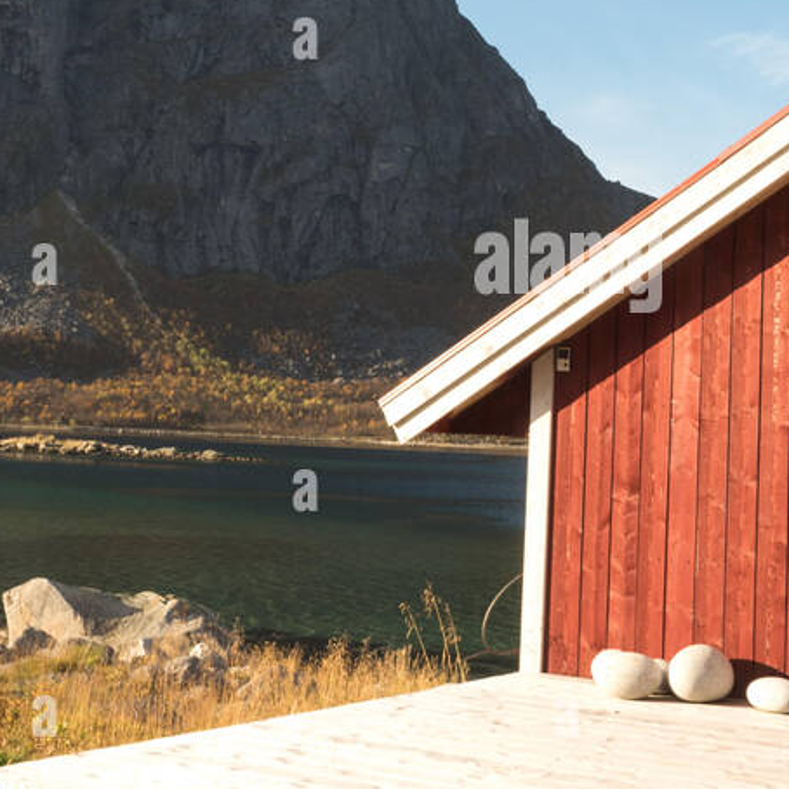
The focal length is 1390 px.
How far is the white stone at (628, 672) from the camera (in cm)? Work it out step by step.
Opposite edges: (590, 669), (666, 680)
Physical size ~ 40.7 cm
Size in the image = sqrt((666 - 590)**2 + (680 - 669)**2) = 77 px
Distance = focal length * physical size / size in the image = 1390 * 40.7 / 77 = 734.7 cm
